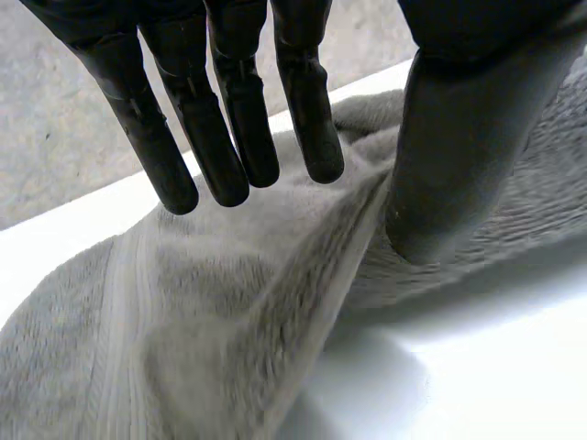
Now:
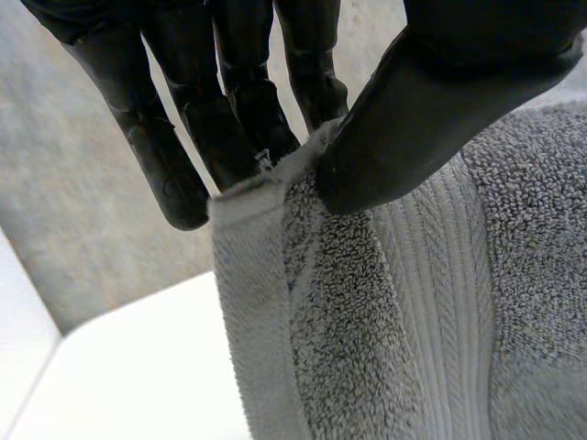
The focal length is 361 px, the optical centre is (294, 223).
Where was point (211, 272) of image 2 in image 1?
[19, 225]
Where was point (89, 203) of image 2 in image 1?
out of view
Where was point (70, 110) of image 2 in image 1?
out of view
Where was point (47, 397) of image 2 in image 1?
out of view
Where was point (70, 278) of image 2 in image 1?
out of view
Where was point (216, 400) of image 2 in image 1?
out of view
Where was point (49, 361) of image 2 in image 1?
out of view
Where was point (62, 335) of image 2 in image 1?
out of view
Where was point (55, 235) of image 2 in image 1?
out of view
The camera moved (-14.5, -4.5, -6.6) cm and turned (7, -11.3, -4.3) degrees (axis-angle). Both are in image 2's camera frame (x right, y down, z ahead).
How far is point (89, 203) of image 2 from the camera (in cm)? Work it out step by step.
Same point in image 1: out of view, so can't triangulate
Depth by eye ~ 58.3 cm
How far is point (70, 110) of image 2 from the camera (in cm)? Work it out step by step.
Same point in image 1: out of view, so can't triangulate
Depth by eye ~ 55.2 cm
